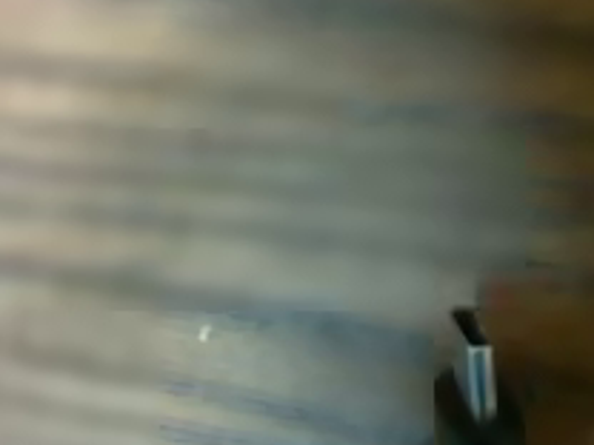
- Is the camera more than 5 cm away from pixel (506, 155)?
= yes
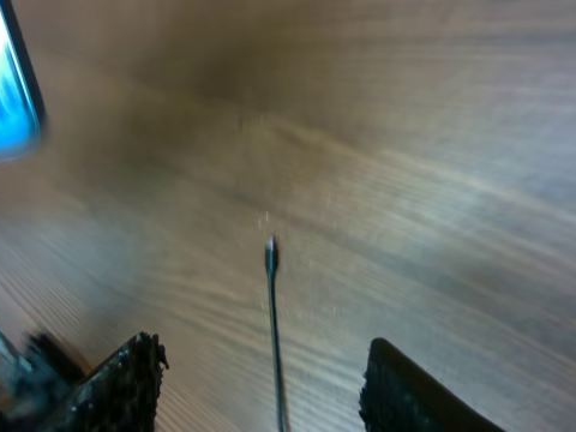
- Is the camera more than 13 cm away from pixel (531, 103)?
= yes
